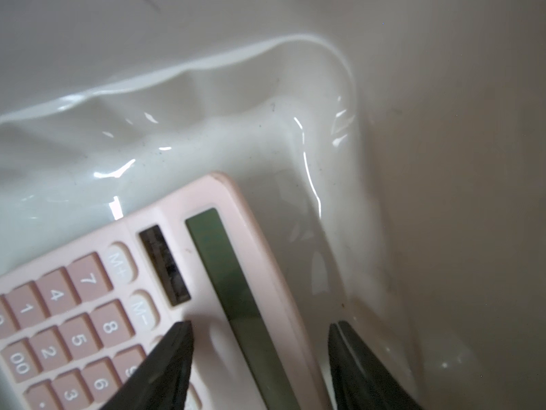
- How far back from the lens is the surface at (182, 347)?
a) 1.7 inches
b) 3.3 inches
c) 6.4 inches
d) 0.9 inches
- b)
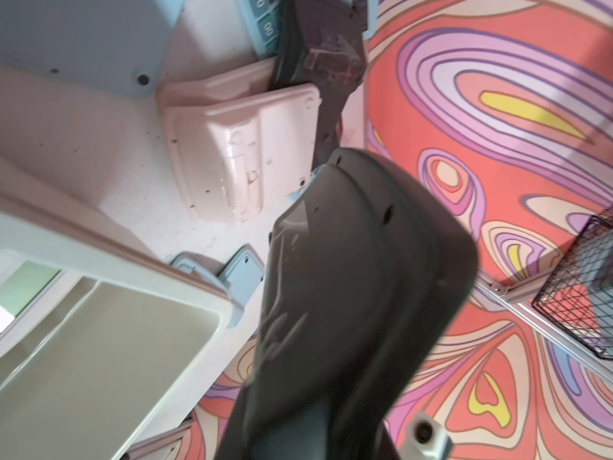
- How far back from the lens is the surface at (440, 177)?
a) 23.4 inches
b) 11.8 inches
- a)
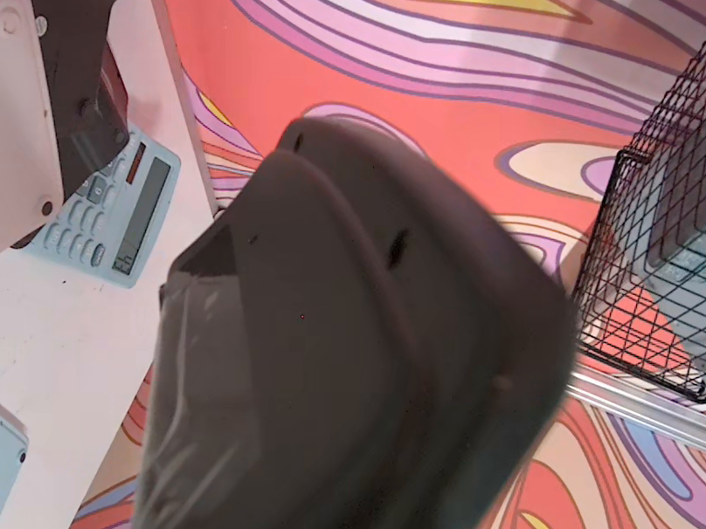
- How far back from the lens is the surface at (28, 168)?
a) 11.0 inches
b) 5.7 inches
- a)
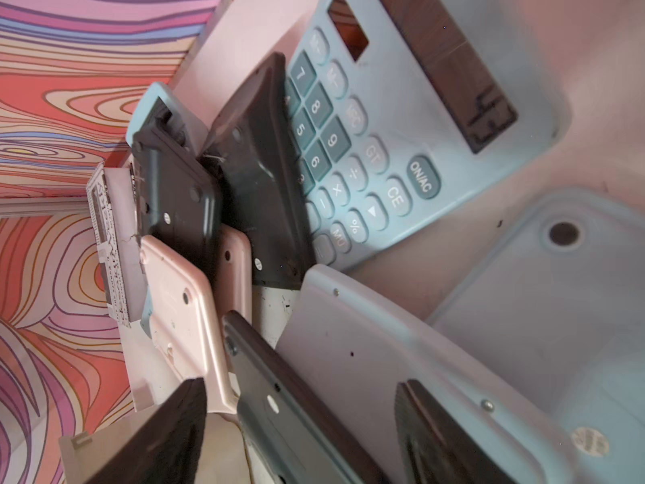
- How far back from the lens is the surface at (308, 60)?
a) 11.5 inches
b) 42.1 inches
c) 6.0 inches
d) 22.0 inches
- c)
